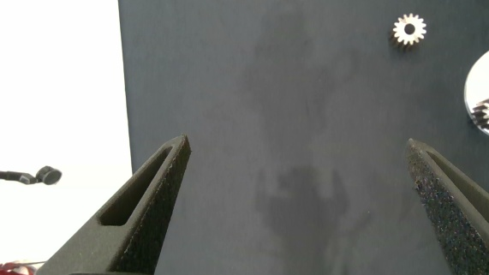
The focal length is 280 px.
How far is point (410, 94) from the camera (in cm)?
39.8
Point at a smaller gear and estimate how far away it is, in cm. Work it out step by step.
Pixel: (408, 31)
Edge pixels: (392, 30), (425, 30)
Apparent size = 425 − 392 = 33 px
Physical size ≈ 4.2 cm
Distance = focal length × physical size ÷ apparent size = 280 × 4.2 ÷ 33 = 35.6 cm
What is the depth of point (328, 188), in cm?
40.8
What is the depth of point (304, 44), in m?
0.41
